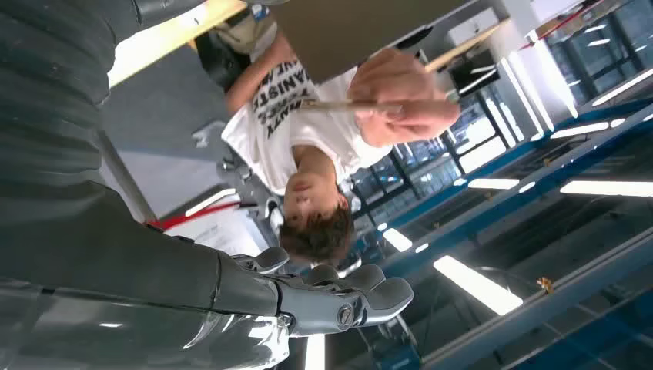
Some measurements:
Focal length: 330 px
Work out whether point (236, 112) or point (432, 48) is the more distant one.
Looks like point (432, 48).

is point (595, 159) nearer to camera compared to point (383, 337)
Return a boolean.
False

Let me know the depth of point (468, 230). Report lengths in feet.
12.3 ft.

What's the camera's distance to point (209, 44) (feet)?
The depth is 2.9 ft.

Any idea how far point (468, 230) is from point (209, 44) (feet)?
I get 11.7 ft.

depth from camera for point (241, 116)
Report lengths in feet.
It's roughly 3.0 ft from the lens.

